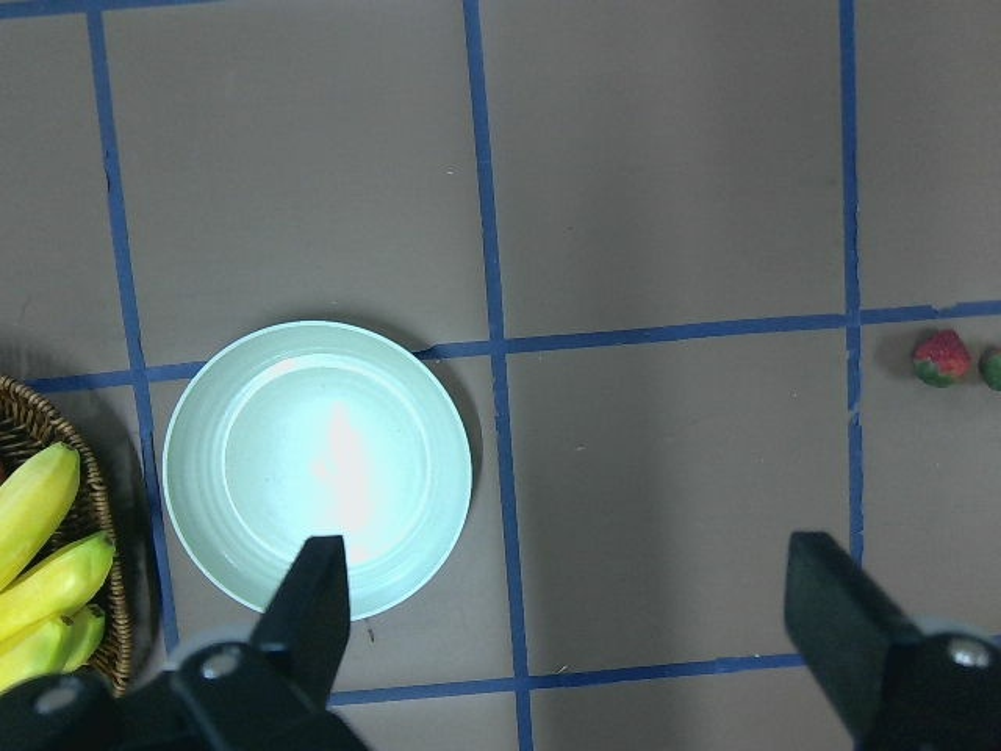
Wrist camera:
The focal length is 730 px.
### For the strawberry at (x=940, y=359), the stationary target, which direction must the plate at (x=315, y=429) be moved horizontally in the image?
Right.

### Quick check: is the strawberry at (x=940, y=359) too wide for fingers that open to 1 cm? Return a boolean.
True

